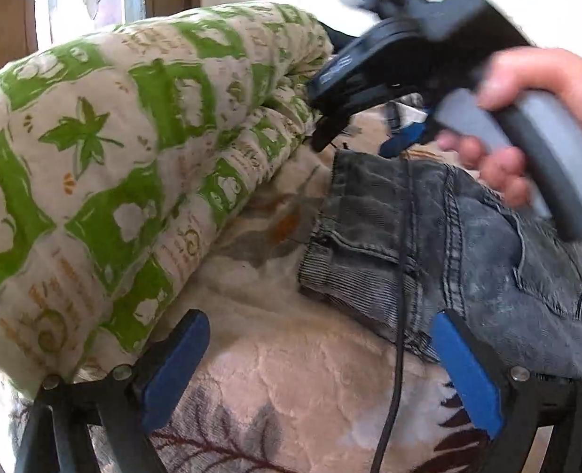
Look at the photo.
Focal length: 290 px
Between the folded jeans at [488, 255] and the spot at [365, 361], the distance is 0.101 metres.
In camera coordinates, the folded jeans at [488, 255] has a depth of 0.150 metres.
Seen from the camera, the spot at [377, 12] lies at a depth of 0.136 metres.
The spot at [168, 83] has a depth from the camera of 0.100 metres.
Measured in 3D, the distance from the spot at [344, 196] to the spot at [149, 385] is 0.158 metres.
